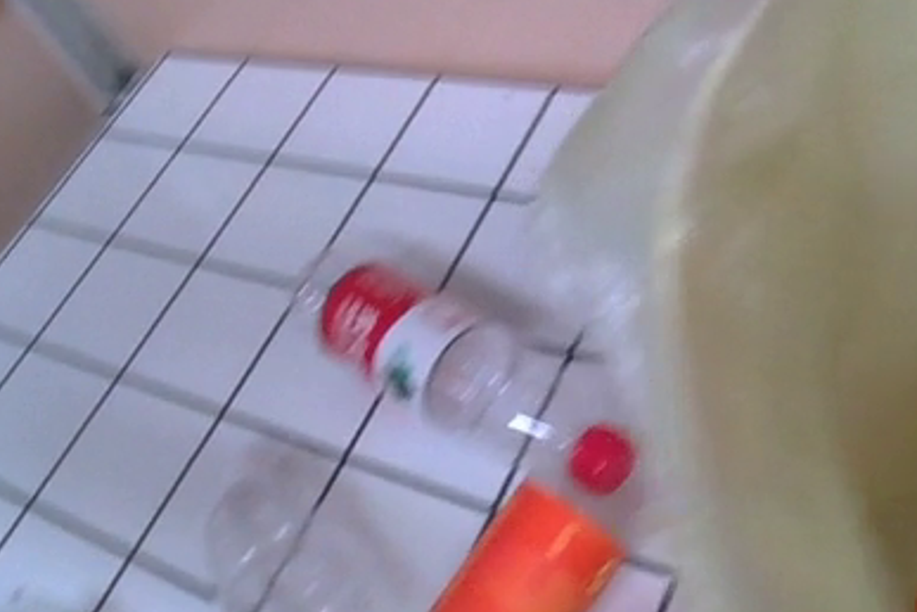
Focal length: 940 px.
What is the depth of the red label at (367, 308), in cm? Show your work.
Real size ≈ 5.7 cm
Edges: (336, 351), (395, 271)
Apparent size = √((395 - 336)² + (351 - 271)²) = 99 px
Distance = focal length · real size / apparent size = 940 · 5.7 / 99 = 54.1 cm
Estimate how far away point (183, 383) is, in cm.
61.3
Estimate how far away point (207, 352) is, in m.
0.621
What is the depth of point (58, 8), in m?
0.827
